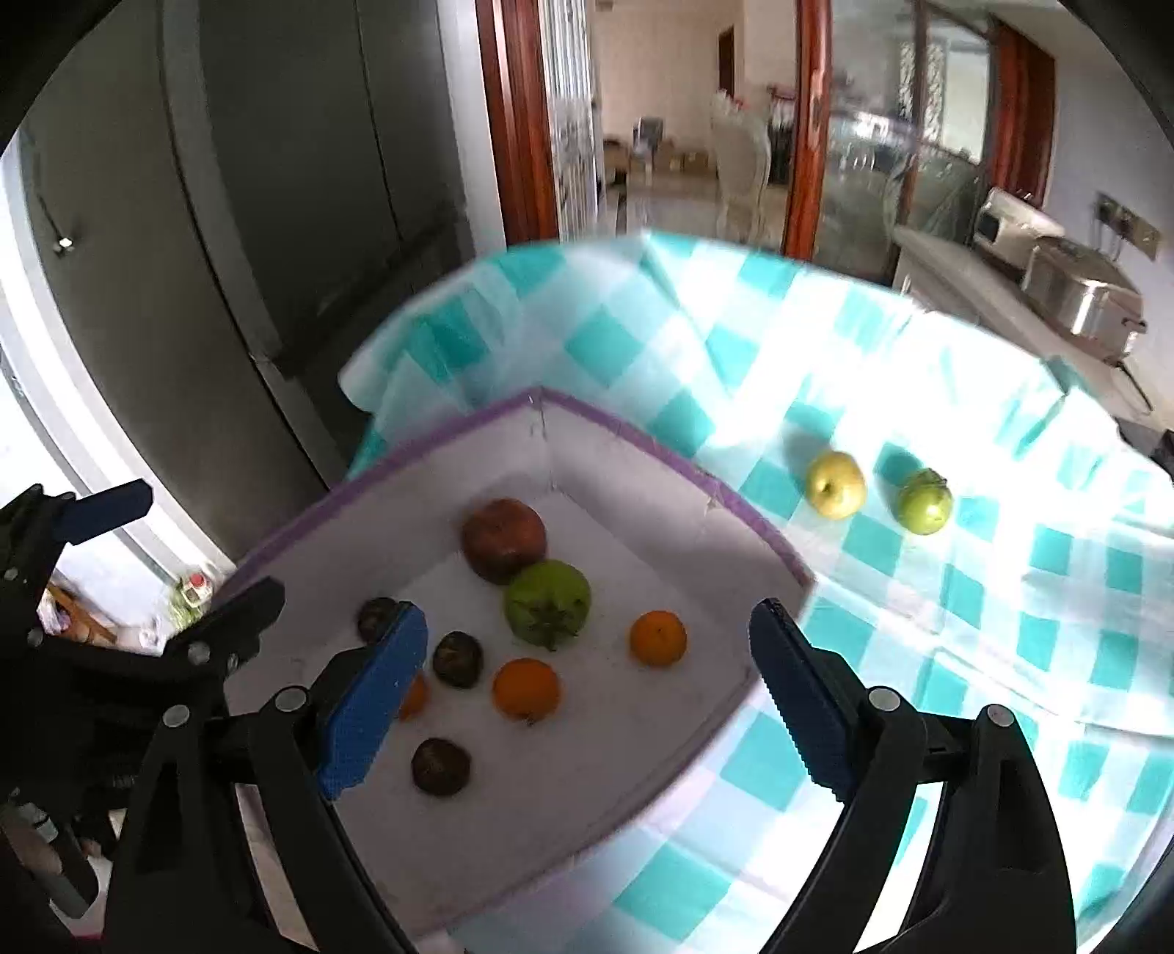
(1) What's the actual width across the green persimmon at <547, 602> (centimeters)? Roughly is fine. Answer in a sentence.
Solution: The real width of the green persimmon at <547, 602> is roughly 6 centimeters.
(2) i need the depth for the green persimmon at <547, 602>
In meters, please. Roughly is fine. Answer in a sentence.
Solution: Along the camera's viewing axis, the green persimmon at <547, 602> is 0.28 meters out.
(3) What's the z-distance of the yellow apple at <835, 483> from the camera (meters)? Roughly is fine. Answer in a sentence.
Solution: The range from the camera to the yellow apple at <835, 483> is 0.35 meters.
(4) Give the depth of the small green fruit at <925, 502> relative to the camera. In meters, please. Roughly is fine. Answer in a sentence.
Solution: The small green fruit at <925, 502> has a depth from the camera of 0.33 meters.
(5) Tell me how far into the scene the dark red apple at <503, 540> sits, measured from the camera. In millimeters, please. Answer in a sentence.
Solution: From the lens, the dark red apple at <503, 540> is about 322 millimeters away.
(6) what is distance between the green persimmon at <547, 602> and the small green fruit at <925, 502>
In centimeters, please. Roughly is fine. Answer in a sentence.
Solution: A straight line from the green persimmon at <547, 602> to the small green fruit at <925, 502> would be 34 centimeters long.
